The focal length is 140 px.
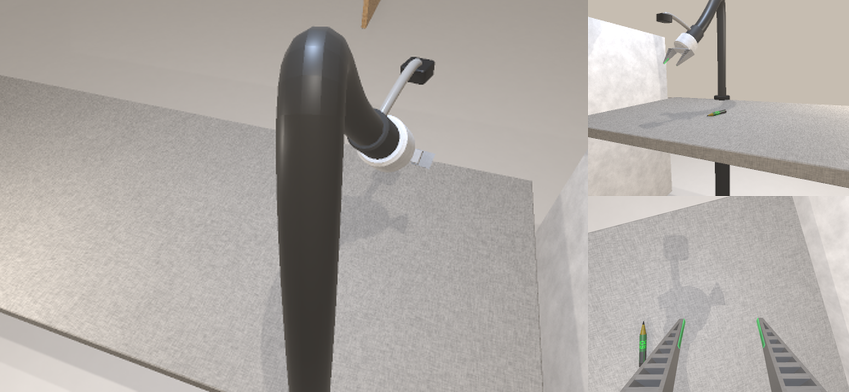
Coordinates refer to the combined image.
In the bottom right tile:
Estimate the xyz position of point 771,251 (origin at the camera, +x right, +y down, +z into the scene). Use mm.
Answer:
(128, -103, 329)

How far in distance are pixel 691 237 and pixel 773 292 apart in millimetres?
235

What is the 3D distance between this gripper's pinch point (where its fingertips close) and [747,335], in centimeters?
21.4

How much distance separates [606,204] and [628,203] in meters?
0.14

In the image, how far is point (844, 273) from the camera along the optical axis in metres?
0.34

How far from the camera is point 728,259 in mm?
318

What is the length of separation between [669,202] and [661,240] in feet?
2.83

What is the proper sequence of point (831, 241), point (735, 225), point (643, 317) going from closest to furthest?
point (643, 317) → point (735, 225) → point (831, 241)

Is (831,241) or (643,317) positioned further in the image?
(831,241)

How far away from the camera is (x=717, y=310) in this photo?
316 mm

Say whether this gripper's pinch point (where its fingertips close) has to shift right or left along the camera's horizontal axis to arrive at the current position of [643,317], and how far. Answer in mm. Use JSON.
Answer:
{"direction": "left", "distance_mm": 167}

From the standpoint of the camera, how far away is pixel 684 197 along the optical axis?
37.82 inches

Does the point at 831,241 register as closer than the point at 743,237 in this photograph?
No

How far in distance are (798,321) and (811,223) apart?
28.1 cm

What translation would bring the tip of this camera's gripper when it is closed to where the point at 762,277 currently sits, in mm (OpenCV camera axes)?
(103, -65, 192)

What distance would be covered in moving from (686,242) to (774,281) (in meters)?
0.23

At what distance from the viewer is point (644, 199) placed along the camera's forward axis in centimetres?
93.1

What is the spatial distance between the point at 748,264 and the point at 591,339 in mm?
383

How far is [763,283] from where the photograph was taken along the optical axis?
0.33 m

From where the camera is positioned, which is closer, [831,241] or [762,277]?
[762,277]

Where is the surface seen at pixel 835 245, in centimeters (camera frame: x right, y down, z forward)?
(29.6, -12.2, 34.2)

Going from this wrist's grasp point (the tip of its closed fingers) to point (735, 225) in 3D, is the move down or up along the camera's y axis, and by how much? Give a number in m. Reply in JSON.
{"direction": "up", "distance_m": 0.187}

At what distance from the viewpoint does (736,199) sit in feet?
1.05

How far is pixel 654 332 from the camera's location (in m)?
0.30

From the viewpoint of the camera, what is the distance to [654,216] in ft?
0.98

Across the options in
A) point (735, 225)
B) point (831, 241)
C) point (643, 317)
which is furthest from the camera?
point (831, 241)

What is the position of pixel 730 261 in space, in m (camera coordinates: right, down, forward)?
(0.029, -0.076, 0.319)
